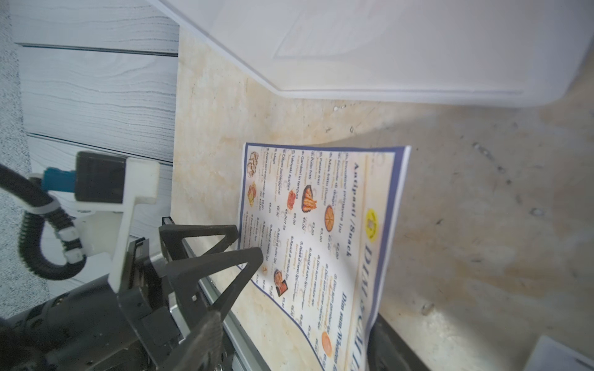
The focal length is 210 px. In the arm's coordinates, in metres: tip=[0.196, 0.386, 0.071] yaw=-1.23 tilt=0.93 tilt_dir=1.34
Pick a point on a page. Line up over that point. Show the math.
Page: pixel (320, 197)
Spot straight below the gripper: (344, 290)
Offset right in the picture ≈ -0.029 m
Offset up in the picture ≈ 0.050 m
Picture right, in the arm's axes = (cos(yaw), sin(yaw)) = (cos(-1.23), sin(-1.23)) = (0.334, -0.942)
Picture up, in the arm's axes = (-sin(yaw), cos(yaw)) = (0.942, 0.334)
Move = offset right * picture right + offset up * picture up = -0.029 * (0.334, -0.942) + 0.050 * (0.942, 0.334) = (0.037, 0.044) m
New position = tip + move = (0.196, 0.386) + (0.037, 0.044) = (0.233, 0.430) m
Length of the move = sqrt(0.037^2 + 0.044^2) = 0.057 m
Lined up already (within 0.02 m)? 0.057 >= 0.02, so no
